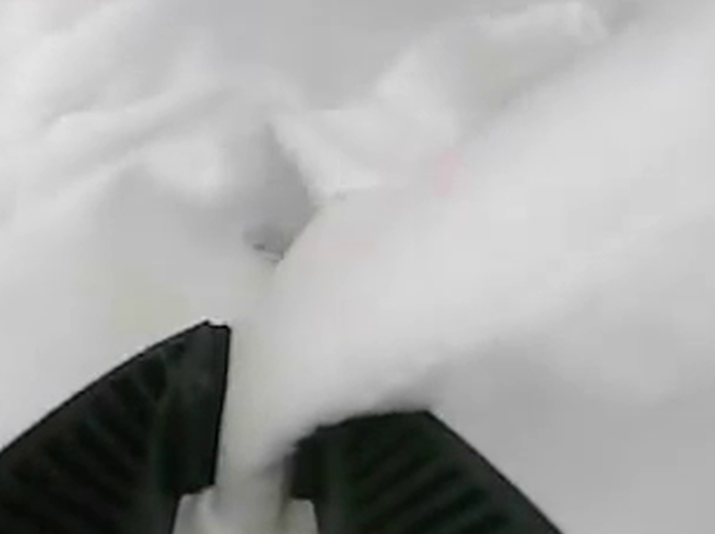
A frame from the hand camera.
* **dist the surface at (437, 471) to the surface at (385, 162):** 4.2 centimeters.
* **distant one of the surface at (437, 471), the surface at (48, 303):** The surface at (48, 303).
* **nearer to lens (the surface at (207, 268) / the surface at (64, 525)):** The surface at (64, 525).
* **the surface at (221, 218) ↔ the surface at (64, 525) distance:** 4.9 centimeters.
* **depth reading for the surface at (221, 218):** 13.3 centimeters.
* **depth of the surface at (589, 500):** 14.6 centimeters.
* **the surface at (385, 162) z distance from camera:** 13.2 centimeters.
